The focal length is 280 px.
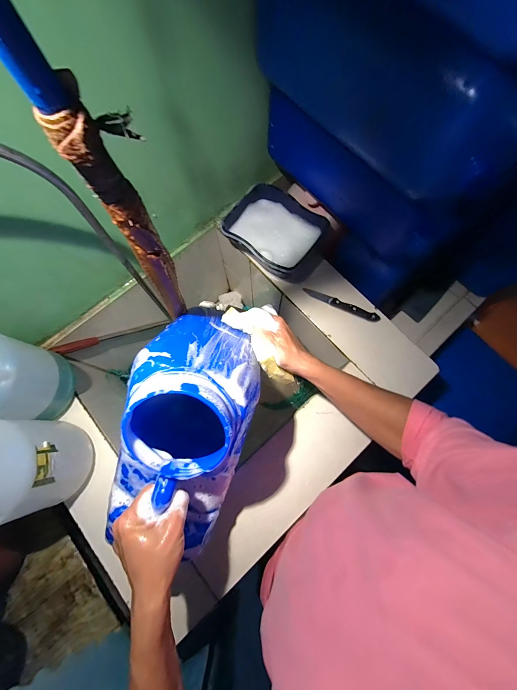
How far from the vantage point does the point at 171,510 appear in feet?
1.090

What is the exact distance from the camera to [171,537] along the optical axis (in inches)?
12.36

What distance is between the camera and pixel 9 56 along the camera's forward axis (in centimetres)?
13.7

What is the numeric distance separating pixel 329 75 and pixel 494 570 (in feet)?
1.913

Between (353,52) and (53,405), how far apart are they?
0.748 m

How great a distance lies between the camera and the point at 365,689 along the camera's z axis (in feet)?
0.596

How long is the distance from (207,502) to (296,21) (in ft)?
2.259

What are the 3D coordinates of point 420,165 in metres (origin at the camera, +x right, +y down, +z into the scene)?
(0.223, -0.248, 0.389)

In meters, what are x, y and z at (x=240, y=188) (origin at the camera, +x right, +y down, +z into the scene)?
(-0.044, -0.383, 0.691)

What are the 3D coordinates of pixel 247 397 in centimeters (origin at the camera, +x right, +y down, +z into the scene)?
(-1.2, 6.0, 32.6)

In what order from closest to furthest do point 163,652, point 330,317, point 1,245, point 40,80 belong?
1. point 40,80
2. point 163,652
3. point 1,245
4. point 330,317

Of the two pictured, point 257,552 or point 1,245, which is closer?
point 1,245

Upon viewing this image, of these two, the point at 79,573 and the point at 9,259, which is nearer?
the point at 9,259

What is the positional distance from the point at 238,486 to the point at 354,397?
0.299 metres

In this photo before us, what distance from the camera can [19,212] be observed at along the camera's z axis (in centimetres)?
42.1

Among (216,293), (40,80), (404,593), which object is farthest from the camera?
(216,293)

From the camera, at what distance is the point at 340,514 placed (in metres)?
0.369

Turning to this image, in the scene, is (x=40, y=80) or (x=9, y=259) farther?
(x=9, y=259)

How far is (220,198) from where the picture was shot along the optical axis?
0.684 m

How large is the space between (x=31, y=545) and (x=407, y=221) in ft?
3.057

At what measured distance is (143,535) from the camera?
1.014 ft

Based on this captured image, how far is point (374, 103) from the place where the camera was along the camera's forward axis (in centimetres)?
38.6

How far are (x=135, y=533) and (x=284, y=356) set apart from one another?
0.927 ft
